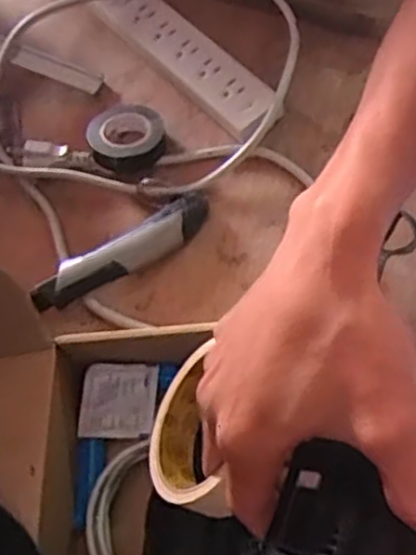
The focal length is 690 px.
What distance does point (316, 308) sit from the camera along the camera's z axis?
28.2 cm

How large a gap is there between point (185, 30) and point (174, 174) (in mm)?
144

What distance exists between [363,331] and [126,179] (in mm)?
341

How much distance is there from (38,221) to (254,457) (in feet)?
1.16

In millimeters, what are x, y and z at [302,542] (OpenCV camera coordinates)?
(40, 108, 302)

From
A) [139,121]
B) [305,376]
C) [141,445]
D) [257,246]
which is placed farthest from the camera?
[139,121]

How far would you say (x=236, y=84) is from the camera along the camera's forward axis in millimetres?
587

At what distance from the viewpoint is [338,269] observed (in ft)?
0.93

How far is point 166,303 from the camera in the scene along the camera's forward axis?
54.8 centimetres

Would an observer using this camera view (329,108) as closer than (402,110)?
No

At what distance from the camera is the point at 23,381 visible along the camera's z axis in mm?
469

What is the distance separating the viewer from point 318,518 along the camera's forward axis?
303mm

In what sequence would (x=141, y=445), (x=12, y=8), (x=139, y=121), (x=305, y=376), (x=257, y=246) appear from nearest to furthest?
(x=305, y=376)
(x=141, y=445)
(x=257, y=246)
(x=139, y=121)
(x=12, y=8)

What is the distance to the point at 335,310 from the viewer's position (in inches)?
11.00

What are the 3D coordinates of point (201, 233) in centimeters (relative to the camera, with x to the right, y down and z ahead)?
(-0.5, -3.7, 56.0)

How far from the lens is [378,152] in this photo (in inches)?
11.61

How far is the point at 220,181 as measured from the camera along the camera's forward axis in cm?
57.9

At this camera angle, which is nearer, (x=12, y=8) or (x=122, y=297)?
(x=122, y=297)

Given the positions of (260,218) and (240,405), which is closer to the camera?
(240,405)

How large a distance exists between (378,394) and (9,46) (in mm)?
513

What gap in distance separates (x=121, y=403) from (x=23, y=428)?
71 millimetres

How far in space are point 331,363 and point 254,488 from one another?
0.237 feet

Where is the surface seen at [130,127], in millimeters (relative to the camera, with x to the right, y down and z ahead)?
(-68, -134, 607)
